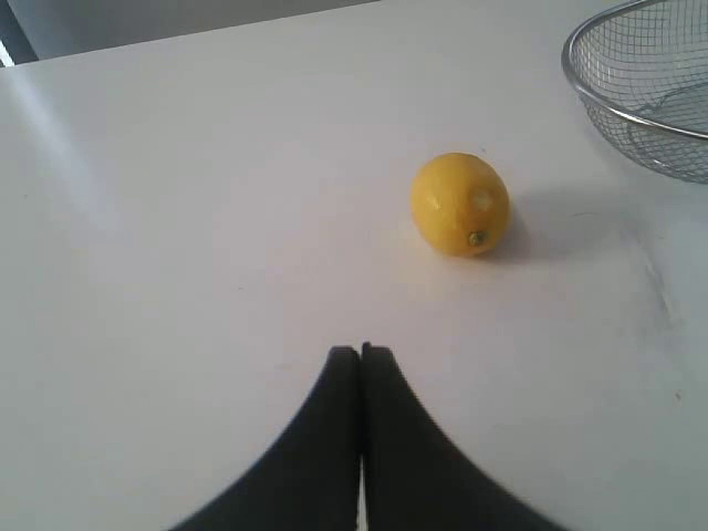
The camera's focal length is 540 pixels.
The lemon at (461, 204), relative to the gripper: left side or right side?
right
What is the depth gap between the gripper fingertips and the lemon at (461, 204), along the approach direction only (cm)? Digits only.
17.0
